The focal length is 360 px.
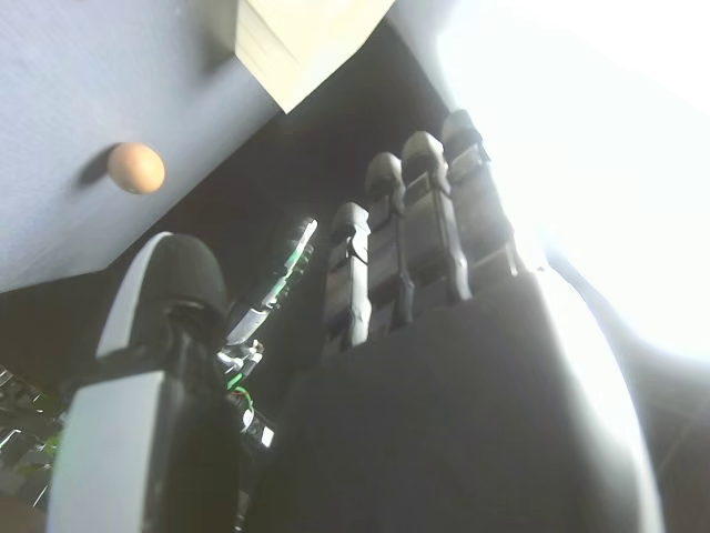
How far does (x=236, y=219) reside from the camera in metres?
0.882
